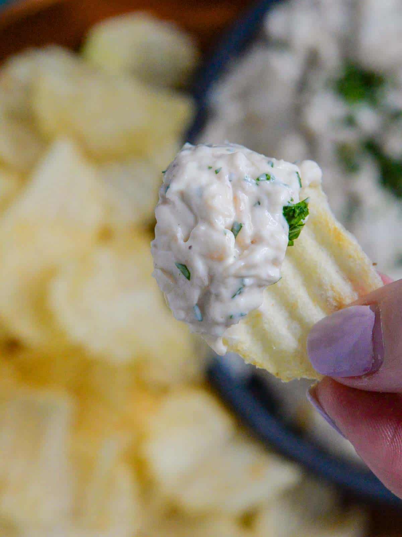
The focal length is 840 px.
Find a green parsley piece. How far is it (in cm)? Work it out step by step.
Location: (359, 85)
Edge pixels: (338, 78), (380, 91)
Apparent span = sqrt((380 - 338)^2 + (91 - 78)^2) = 44 px
Actual span: about 1.1 cm
Distance = focal length * actual span / apparent span = 840 * 1.1 / 44 = 21.0 cm
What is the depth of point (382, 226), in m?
0.201
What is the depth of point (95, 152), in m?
0.231
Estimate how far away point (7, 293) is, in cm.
21.0
